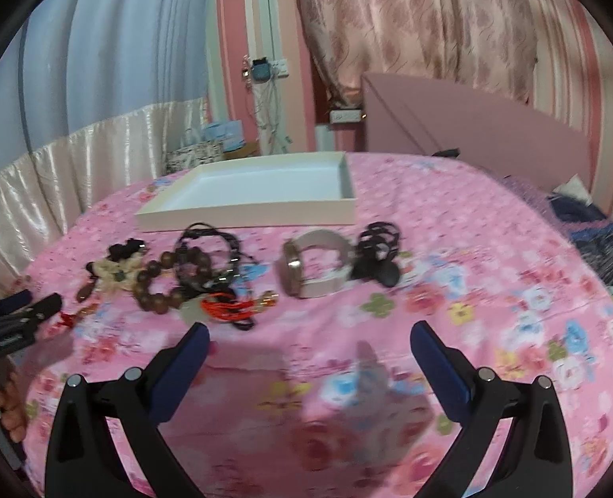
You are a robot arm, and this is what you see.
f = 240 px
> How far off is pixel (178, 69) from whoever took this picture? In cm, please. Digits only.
73.1
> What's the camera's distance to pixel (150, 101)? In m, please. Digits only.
0.563
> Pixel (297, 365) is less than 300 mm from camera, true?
Yes
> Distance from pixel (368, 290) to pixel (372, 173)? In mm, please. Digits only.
289
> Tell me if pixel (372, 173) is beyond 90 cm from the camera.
No
